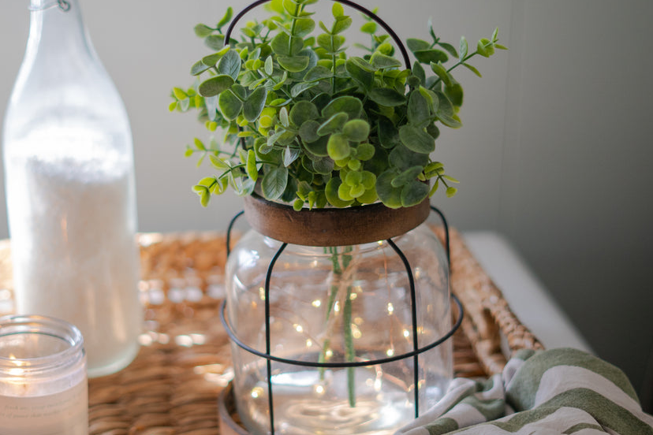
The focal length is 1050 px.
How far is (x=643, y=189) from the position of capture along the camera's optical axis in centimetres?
129

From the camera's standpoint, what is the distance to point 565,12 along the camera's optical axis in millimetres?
1208

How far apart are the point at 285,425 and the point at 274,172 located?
0.20 m

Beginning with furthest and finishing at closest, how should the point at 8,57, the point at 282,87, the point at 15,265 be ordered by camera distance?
1. the point at 8,57
2. the point at 15,265
3. the point at 282,87

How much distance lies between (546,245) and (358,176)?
0.69m

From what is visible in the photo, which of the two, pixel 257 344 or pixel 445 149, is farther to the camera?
pixel 445 149

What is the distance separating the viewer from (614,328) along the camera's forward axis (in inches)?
53.2

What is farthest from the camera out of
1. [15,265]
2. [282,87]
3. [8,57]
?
[8,57]

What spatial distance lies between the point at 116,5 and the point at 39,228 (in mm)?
378

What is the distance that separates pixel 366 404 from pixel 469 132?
538 millimetres

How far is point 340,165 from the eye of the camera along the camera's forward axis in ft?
2.19

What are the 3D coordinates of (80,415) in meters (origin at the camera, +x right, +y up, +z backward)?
(-0.18, -0.14, -0.76)

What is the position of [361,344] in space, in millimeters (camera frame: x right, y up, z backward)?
(26, -94, -772)

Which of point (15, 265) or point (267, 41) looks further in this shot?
point (15, 265)

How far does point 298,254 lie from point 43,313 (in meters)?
0.27

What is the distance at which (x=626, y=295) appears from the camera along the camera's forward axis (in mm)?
1337

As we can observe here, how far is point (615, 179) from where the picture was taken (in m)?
1.28

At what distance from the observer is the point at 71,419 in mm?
746

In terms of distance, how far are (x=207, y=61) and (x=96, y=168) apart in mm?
205

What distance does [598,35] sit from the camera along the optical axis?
122 centimetres

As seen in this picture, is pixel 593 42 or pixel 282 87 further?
pixel 593 42

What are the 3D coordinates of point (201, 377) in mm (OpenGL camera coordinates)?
(-112, -143, -935)

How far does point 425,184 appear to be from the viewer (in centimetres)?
71
